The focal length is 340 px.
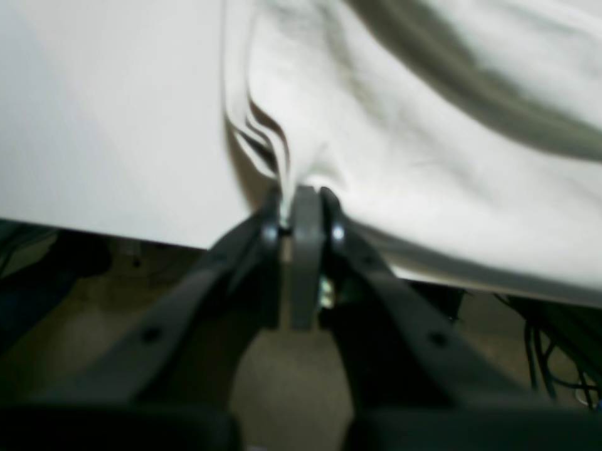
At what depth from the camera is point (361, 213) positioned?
0.394ft

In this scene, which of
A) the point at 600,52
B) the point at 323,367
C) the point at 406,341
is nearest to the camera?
the point at 406,341

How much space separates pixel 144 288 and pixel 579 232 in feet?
3.253

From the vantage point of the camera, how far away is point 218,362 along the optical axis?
7.7 centimetres

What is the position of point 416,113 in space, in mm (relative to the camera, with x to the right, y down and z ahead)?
(39, -38, 116)

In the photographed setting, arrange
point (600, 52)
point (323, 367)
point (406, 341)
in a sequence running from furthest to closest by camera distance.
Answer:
point (323, 367), point (600, 52), point (406, 341)

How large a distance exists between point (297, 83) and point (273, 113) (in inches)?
0.51

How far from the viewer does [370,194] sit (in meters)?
0.121

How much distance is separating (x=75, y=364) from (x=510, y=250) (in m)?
1.260

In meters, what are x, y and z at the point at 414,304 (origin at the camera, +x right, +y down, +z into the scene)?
(0.024, 0.017, 0.072)

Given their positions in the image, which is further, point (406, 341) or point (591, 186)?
point (591, 186)

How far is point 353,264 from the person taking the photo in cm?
8.6

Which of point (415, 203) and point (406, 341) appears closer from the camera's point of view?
point (406, 341)

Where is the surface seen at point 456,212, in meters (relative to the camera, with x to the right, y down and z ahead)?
(0.056, -0.005, 0.123)

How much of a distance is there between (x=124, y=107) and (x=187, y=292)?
85 millimetres

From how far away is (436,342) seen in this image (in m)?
0.063

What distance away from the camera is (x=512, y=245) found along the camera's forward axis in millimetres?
124

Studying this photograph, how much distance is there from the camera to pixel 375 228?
0.121 meters

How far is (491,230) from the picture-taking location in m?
0.124

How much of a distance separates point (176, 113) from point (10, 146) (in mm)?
71

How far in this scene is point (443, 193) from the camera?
0.122 meters

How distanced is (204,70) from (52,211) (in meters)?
0.087
